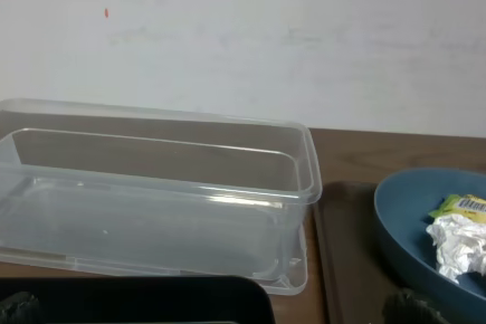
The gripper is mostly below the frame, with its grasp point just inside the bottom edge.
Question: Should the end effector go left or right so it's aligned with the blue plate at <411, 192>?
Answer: Right.

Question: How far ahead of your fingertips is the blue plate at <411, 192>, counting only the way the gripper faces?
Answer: Approx. 10.6 in.

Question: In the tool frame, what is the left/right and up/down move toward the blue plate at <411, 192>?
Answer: 8.4 in to the right and 4.2 in down.

